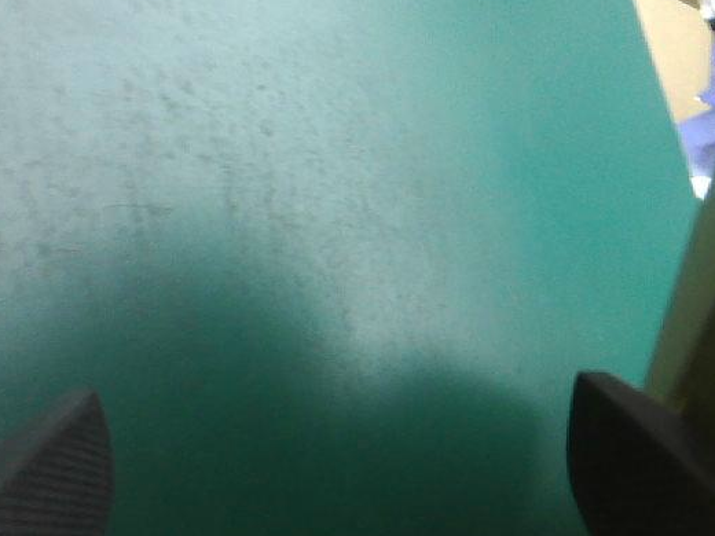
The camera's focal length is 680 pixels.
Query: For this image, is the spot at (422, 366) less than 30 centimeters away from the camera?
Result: Nope.
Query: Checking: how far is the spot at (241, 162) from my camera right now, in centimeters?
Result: 36.9 centimeters.
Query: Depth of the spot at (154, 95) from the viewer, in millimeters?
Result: 341 millimeters.
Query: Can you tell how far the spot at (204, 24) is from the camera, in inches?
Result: 14.9 inches.
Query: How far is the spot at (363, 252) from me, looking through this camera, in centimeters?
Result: 41.3 centimeters.
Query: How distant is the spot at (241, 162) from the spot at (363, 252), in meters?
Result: 0.094 meters.
